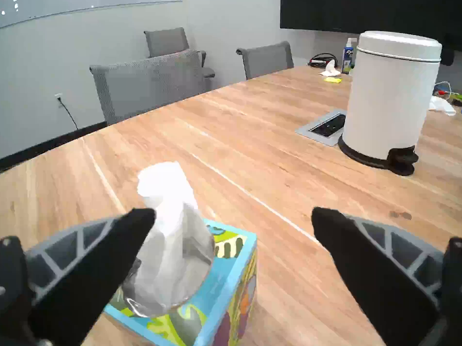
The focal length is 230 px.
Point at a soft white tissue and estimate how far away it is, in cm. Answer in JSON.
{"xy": [164, 188], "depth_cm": 14.1}
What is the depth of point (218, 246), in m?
0.194
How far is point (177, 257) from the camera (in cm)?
15.2
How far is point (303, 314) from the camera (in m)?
0.255
